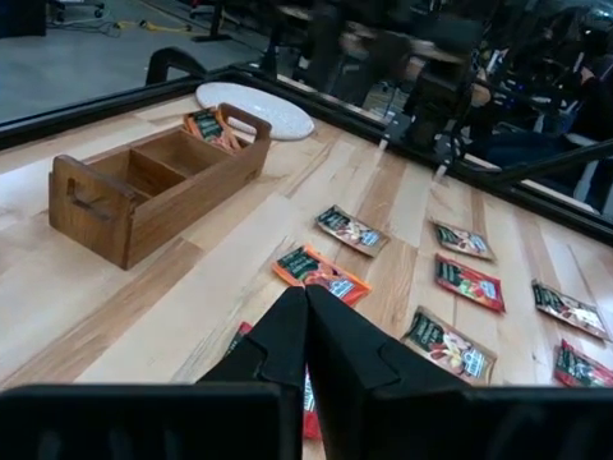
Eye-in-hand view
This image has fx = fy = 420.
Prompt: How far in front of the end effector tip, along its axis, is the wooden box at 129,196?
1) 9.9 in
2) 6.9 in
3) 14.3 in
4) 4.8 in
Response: 2

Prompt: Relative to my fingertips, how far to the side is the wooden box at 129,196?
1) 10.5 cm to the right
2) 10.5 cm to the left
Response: 2

